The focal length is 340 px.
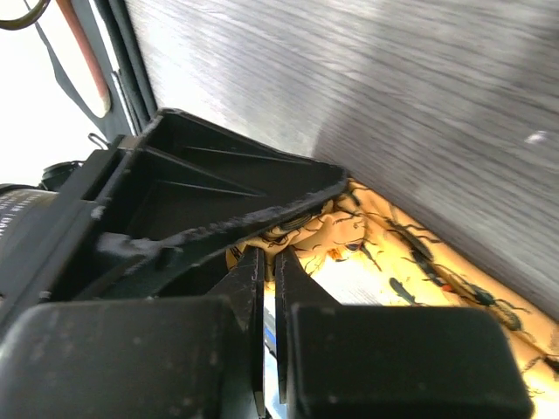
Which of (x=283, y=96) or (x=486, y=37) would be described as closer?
(x=486, y=37)

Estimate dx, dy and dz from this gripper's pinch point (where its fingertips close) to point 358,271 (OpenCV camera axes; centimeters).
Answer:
(4.4, 1.5, 3.1)

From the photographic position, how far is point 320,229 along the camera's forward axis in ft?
0.46

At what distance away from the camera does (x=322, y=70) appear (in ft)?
0.42

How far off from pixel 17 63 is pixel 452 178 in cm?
78.5

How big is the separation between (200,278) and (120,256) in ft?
0.20

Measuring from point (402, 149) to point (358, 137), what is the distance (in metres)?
0.02

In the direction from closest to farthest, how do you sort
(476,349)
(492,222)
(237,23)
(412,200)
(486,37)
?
(476,349) → (486,37) → (492,222) → (412,200) → (237,23)

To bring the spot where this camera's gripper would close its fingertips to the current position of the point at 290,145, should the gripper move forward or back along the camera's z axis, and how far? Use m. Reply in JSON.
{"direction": "forward", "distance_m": 0.021}

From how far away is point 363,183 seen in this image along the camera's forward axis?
141mm

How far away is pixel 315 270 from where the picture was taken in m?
0.15

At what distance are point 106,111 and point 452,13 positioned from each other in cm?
44.4

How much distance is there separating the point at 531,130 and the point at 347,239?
0.242 ft

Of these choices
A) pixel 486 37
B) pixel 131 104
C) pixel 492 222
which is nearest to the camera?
pixel 486 37

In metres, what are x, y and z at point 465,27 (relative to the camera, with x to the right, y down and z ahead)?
(0.045, -0.045, 0.083)

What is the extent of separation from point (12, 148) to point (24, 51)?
0.20 metres

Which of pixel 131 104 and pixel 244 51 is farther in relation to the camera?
pixel 131 104

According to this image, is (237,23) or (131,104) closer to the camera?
(237,23)

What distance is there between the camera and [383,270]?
14.1 cm

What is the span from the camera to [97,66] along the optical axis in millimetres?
370

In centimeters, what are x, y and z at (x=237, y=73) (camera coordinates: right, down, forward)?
(-2.2, -7.0, 17.5)

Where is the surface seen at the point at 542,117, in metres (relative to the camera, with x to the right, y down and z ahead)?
(0.062, -0.022, 0.080)

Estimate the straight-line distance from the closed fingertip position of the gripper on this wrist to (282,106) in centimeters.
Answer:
6.7

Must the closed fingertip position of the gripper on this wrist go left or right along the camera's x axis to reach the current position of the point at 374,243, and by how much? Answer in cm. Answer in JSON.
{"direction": "right", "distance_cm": 4.1}

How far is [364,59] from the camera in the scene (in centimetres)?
11.1

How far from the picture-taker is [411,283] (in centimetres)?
13.0

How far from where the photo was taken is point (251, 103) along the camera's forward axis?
0.18 metres
